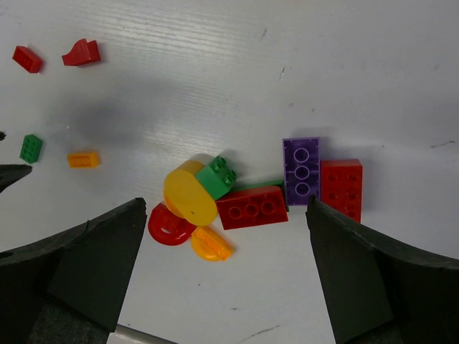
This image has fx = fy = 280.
(1) What horizontal direction, left or right, takes the green brick at column 216, row 177 to the purple brick at column 302, row 158 in this picture?
(1) right (2) left
Solution: (1) right
(2) In this gripper camera view, is the green brick at column 216, row 177 too wide to fit between fingers that open to 5.1 cm?
(1) Yes (2) No
Solution: (2) No
